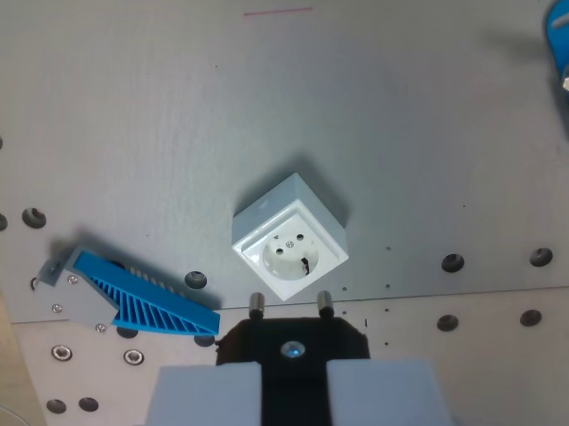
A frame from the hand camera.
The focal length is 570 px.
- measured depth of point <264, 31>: 38.1 centimetres
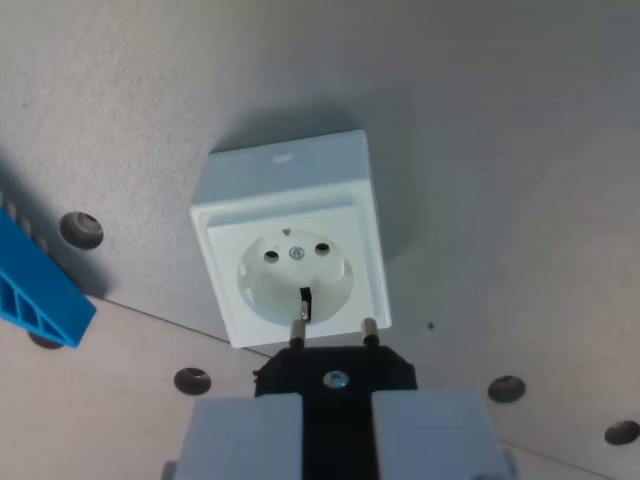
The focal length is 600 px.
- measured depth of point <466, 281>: 26.7 centimetres
